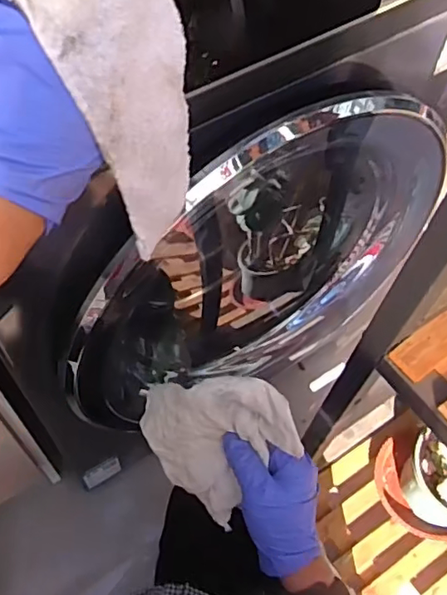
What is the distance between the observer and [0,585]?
93.2cm

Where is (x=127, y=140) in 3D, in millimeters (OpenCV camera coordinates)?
(-53, -85, 319)

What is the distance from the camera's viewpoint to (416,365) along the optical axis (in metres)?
0.442

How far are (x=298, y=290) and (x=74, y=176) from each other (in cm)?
62.1

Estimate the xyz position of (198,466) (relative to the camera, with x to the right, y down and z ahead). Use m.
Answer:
(-0.022, 0.154, 0.505)

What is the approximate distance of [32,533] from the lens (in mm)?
958

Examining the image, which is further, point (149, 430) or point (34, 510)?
point (34, 510)

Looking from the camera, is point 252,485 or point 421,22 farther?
point 421,22

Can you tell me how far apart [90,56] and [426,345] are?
315 millimetres

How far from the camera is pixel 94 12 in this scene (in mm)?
288

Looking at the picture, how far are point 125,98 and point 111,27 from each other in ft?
0.106

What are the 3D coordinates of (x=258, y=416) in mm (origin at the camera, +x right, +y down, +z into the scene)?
(30, 100, 472)

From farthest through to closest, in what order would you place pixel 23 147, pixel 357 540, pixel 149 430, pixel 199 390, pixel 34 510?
pixel 34 510 → pixel 357 540 → pixel 149 430 → pixel 199 390 → pixel 23 147

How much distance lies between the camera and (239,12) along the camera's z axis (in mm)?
612

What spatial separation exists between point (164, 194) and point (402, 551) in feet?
2.329

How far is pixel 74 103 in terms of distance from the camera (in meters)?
0.286

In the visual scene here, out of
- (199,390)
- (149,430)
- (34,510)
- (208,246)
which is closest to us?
(199,390)

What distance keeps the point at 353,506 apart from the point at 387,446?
0.110m

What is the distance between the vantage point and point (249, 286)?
883 millimetres

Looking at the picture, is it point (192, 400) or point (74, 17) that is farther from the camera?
point (192, 400)

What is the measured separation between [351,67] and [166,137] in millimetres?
258

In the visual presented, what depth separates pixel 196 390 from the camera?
45.6 cm

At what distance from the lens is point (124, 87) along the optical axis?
30.3 centimetres
